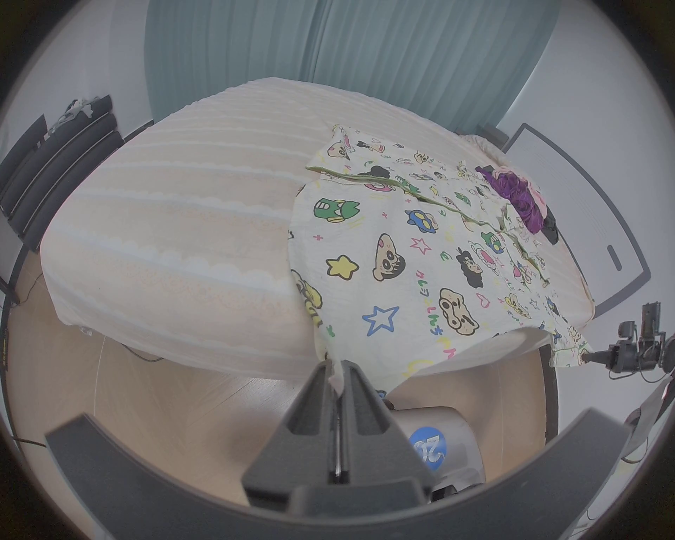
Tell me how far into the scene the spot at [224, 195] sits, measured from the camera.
~7.0 in
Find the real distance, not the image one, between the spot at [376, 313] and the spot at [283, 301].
~2.9 in
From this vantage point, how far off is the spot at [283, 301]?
~5.6 in
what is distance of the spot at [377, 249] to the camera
~6.3 in
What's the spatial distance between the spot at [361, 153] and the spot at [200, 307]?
~12.9 in
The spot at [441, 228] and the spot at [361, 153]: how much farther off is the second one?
~2.8 in
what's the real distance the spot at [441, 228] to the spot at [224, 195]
~10.7 in
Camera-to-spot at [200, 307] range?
~5.0 in
